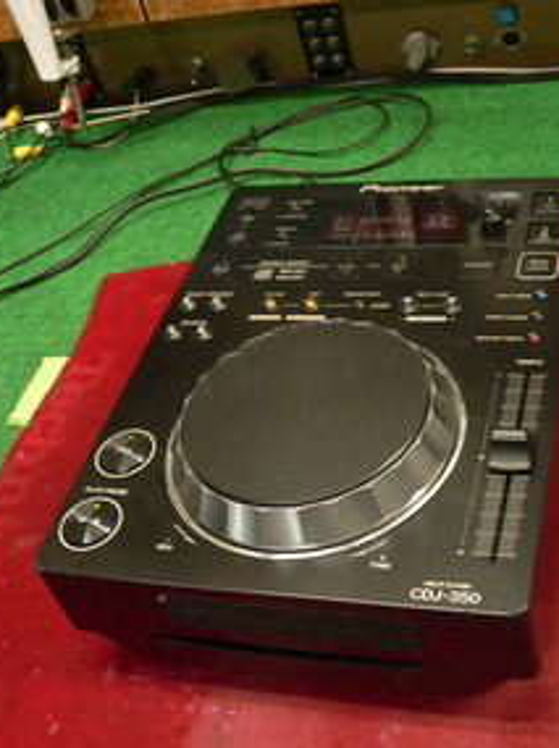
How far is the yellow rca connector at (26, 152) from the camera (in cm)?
90.8
